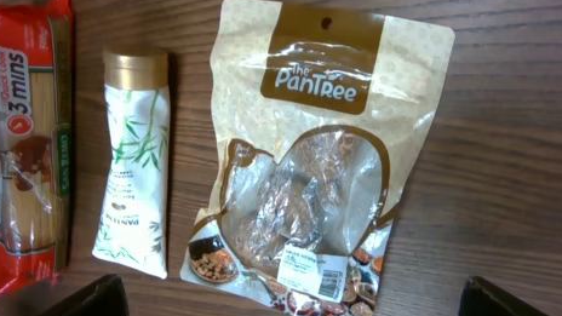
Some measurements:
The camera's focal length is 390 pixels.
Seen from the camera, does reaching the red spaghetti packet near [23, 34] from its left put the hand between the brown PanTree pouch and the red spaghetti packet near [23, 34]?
No

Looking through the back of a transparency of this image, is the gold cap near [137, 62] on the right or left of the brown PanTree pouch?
Right

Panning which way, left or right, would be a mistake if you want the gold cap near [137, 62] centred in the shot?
Right

